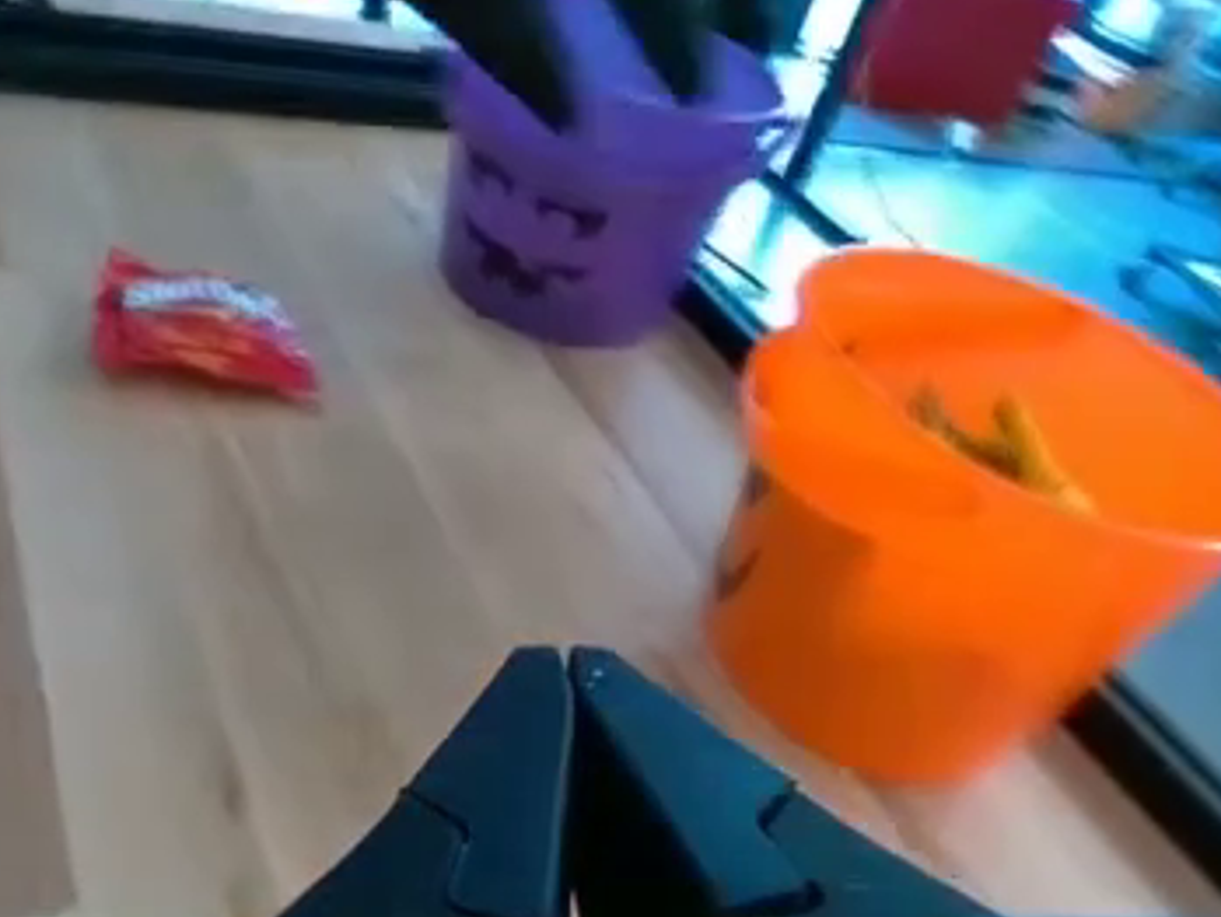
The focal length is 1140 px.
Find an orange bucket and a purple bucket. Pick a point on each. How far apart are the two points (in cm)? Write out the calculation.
Orange bucket: pixel (932, 600), depth ≈ 29.4 cm
Purple bucket: pixel (582, 204), depth ≈ 45.3 cm
Gap across the image ≈ 16.2 cm
Depth gap = 45.3 - 29.4 = 15.9 cm
Straight-line distance = √(gap across the image² + depth gap²) = √(16.2² + 15.9²) = 22.7 cm
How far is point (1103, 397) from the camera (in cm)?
36.8
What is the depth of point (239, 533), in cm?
35.6
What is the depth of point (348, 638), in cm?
33.3
